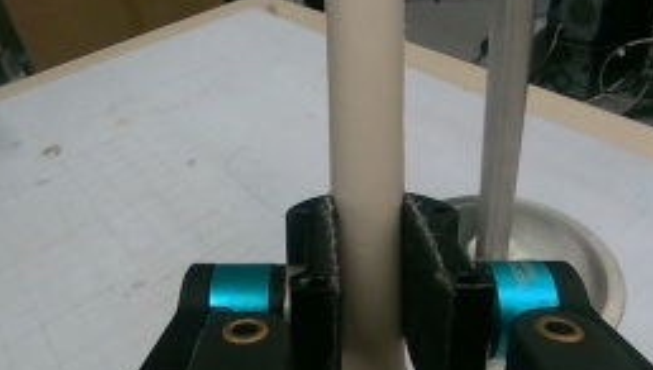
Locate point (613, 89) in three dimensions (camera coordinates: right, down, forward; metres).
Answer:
(0.841, -0.276, 1.654)

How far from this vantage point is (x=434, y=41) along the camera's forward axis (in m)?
2.155

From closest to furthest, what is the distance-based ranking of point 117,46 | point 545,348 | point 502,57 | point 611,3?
point 545,348
point 502,57
point 117,46
point 611,3

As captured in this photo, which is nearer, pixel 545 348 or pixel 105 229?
pixel 545 348

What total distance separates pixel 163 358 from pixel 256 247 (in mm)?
307

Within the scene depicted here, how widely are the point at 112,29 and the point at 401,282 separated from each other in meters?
2.147

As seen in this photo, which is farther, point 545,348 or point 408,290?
point 408,290

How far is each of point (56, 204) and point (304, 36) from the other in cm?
35.6

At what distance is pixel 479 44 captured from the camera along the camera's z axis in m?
2.093

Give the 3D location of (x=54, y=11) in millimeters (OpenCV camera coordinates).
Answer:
(-939, -597, 1902)

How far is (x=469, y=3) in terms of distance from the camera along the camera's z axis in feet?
7.938

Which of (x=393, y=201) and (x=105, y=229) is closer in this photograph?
(x=393, y=201)

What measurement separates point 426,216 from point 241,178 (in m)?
0.363

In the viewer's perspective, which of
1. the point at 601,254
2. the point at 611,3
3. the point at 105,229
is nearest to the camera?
the point at 601,254

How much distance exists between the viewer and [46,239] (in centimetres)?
41.5

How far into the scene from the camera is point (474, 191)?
395mm

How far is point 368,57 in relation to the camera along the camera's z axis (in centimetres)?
9.6

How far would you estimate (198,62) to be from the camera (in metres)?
0.657

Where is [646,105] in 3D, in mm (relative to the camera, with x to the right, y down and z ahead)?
(879, -217, 1548)

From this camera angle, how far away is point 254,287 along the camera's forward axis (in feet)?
0.271

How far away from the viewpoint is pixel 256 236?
387mm

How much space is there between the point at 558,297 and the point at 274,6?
803mm

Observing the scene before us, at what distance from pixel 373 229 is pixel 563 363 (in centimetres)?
4.5
